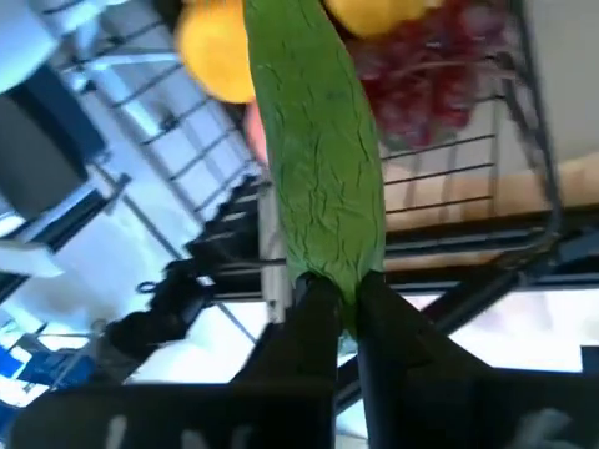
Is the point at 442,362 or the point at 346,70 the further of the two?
the point at 346,70

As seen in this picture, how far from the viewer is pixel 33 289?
298.7 cm

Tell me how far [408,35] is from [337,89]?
0.14 metres

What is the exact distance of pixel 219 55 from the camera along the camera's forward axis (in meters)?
0.23

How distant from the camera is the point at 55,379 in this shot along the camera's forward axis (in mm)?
2854

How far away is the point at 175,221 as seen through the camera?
1843 mm

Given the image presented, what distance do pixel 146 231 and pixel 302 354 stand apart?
77.77 inches

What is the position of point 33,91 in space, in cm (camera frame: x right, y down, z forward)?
(-58.5, -29.2, 88.3)

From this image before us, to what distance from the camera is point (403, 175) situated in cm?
34.7

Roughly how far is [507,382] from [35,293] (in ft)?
11.76

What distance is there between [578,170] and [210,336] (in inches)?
78.29

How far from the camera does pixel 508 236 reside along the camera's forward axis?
1.062ft

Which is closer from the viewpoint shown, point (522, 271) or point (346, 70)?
point (346, 70)

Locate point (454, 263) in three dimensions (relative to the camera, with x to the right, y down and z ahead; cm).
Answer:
(14.5, 3.7, 37.3)

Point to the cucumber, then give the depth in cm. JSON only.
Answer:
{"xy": [312, 149], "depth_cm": 10.6}

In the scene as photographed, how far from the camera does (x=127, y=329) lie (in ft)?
1.59

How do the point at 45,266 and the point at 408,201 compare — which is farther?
the point at 45,266

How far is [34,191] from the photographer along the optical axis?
1.01 m
